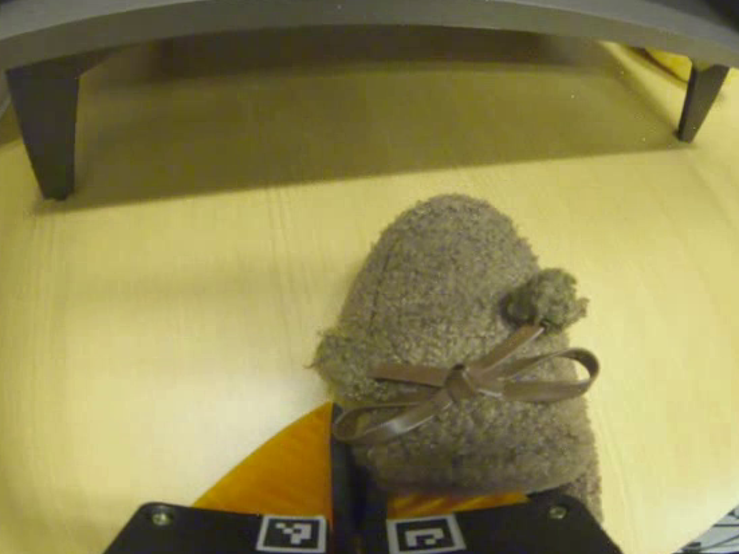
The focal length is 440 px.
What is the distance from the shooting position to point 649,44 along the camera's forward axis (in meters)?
0.134

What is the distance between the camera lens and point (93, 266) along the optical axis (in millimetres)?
179

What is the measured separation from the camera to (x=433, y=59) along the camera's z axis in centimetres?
27.4

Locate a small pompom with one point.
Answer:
(543, 298)

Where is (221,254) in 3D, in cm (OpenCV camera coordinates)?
(-6.9, -1.1, 19.2)

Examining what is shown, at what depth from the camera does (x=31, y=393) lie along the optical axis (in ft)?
0.485

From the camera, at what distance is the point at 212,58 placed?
0.250m

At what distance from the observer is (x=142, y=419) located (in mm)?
155

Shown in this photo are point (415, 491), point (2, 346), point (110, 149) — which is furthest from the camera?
point (110, 149)

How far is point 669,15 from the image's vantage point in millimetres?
143

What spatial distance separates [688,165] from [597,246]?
155 millimetres

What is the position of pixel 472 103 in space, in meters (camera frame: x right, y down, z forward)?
(0.071, -0.127, 0.256)

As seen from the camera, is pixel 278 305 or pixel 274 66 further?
pixel 274 66

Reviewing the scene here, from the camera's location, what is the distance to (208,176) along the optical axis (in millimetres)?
208

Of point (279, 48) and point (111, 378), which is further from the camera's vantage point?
point (279, 48)

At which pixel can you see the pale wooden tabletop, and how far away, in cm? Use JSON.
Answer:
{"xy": [90, 318], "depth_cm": 16.9}

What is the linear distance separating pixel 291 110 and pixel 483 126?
0.121 meters

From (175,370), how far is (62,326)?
0.063 meters

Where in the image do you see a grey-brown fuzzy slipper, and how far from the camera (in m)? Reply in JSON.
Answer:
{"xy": [455, 345], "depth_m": 0.123}

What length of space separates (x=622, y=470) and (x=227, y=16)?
27.4 centimetres
